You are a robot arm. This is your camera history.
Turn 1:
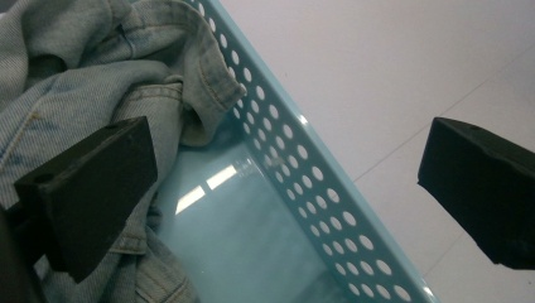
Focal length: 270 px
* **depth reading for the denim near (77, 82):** 143 millimetres.
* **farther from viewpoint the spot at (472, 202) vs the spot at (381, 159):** The spot at (381, 159).
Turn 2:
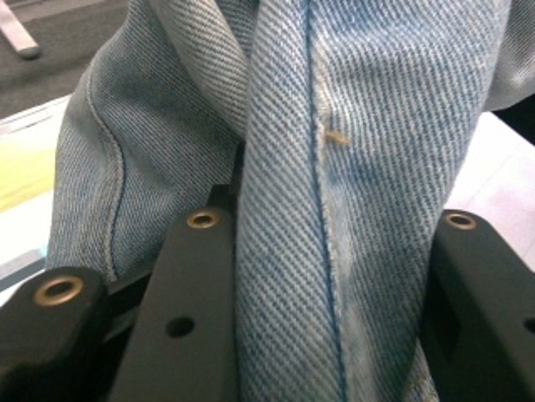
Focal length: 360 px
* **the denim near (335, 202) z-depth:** 70 millimetres.
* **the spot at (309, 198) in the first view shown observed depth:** 178 millimetres.
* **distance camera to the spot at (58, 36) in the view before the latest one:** 145 millimetres.
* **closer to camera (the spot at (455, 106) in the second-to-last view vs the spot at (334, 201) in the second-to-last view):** The spot at (334, 201) in the second-to-last view.
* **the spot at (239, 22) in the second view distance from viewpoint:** 80 millimetres.
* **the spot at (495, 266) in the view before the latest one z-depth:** 234 millimetres.
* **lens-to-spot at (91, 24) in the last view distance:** 1449 millimetres.
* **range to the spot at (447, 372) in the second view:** 63 millimetres.
